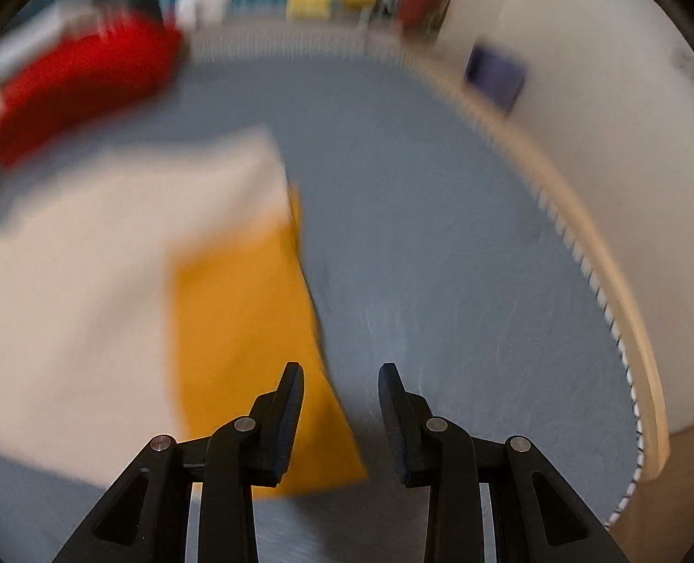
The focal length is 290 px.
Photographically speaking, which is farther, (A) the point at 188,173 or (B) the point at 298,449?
(A) the point at 188,173

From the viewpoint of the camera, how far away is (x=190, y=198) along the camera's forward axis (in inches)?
11.81

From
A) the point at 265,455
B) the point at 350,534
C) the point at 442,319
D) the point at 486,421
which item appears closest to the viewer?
the point at 265,455

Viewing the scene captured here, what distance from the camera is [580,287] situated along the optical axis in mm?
368

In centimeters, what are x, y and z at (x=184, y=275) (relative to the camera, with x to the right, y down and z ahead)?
(-16.0, -0.8, 25.2)

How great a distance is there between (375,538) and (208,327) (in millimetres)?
238

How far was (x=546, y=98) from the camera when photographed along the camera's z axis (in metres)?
0.696

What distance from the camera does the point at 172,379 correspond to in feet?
0.659

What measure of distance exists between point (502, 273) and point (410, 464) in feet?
1.118

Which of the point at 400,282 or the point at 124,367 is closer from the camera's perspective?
the point at 124,367

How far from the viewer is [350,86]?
23.20 inches

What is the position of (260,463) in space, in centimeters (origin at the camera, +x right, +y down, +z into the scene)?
(-2.4, 5.0, 6.5)

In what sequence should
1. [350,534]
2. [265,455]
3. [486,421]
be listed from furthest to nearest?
[486,421] > [350,534] > [265,455]

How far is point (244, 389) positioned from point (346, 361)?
9.3 cm

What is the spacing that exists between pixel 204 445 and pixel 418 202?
0.378 m

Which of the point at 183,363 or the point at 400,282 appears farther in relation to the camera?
the point at 400,282

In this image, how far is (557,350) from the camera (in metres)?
0.295

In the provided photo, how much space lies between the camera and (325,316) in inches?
10.61

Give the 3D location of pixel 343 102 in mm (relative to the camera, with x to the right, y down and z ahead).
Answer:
(-5, -382, 527)

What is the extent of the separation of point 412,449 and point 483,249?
0.345m

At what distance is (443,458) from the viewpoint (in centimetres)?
6.3

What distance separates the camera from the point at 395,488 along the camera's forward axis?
0.636 feet

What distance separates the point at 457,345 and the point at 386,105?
0.538 metres
